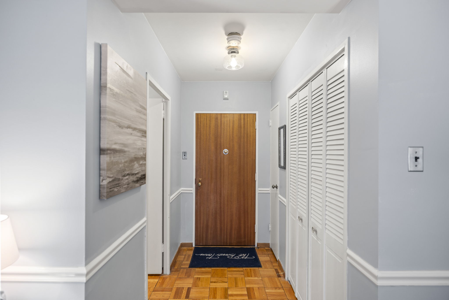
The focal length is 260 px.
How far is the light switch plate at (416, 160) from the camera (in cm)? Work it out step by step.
Endpoints: (415, 146), (415, 171)
True span ≈ 10.7 cm
Span in the image = 171 - 146 = 25 px
Depth = focal length × true span / span in the image = 260 × 10.7 / 25 = 111.3 cm
